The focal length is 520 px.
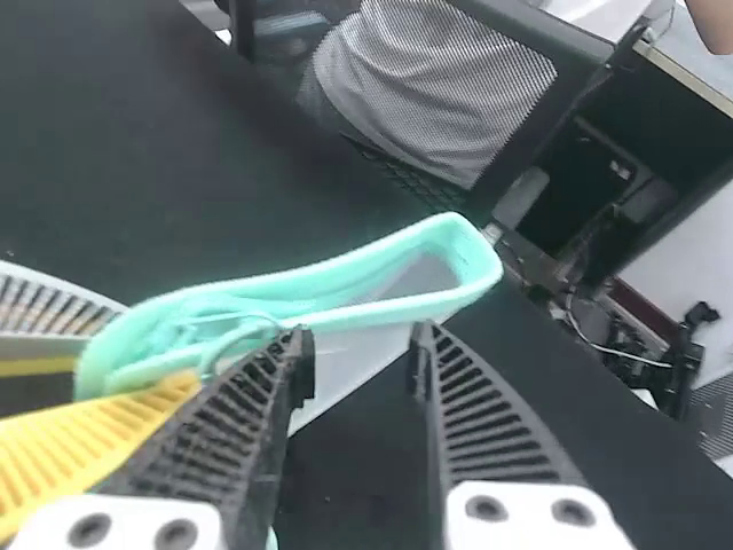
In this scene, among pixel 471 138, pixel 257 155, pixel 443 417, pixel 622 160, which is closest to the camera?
pixel 443 417

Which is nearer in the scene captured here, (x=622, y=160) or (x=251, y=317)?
(x=251, y=317)

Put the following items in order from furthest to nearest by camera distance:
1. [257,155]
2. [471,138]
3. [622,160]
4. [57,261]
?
[622,160]
[471,138]
[257,155]
[57,261]

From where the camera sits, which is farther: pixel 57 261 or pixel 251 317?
pixel 57 261

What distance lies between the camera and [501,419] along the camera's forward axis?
0.323ft

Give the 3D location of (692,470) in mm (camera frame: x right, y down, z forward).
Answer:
(281, 171, 439)

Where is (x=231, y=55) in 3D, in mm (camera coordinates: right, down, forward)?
(-148, -244, 597)

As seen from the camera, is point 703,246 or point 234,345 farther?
point 703,246

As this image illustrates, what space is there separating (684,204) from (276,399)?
1720mm

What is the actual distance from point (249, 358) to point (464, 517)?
60 mm

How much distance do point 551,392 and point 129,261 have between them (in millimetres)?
352

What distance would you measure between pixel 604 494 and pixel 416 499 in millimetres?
158

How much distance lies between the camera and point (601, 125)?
5.081 feet

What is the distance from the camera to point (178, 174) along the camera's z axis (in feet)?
1.477

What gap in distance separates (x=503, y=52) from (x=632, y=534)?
491mm

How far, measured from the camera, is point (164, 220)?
413 mm

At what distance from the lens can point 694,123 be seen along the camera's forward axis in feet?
4.576

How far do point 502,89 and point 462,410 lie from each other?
583 mm

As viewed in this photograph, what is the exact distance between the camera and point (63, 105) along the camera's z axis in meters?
0.455

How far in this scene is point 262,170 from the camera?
19.37 inches

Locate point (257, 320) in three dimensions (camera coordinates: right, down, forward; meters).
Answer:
(-0.028, 0.014, 0.142)

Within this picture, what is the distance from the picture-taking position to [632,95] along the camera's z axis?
145.7cm

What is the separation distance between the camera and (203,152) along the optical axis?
0.478m
